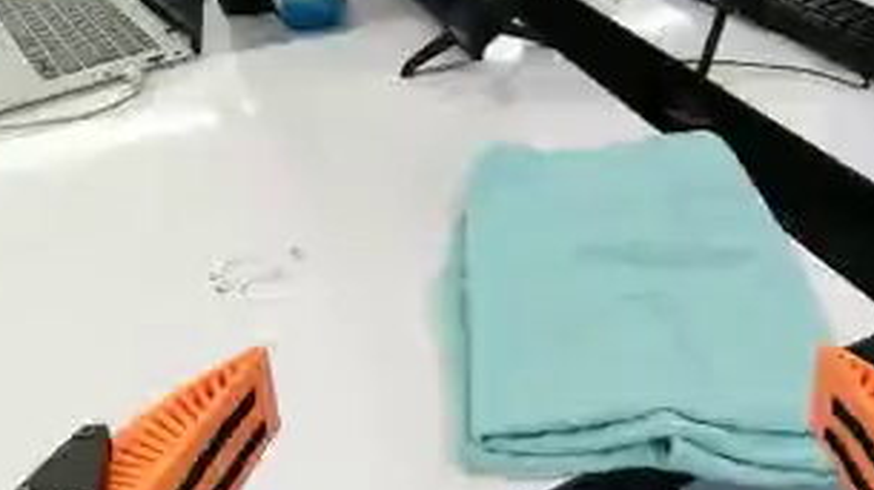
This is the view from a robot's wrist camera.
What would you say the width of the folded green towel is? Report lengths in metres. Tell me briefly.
Probably around 0.214 meters.
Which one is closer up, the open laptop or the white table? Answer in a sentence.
The white table sits closer.
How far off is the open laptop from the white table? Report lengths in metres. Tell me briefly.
0.423 meters or so.
